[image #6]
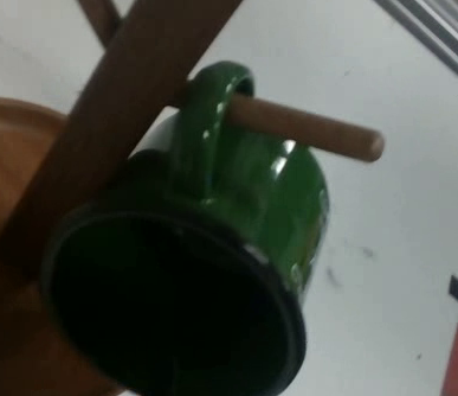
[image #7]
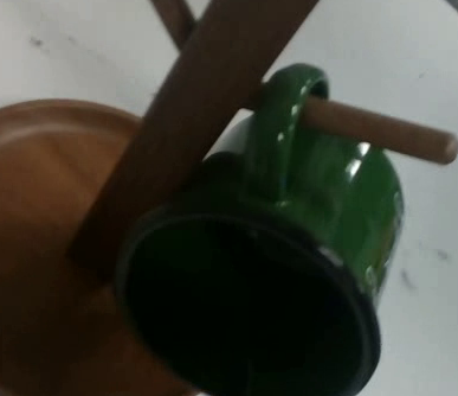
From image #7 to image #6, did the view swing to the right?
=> yes
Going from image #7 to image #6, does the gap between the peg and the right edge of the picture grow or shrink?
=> grow
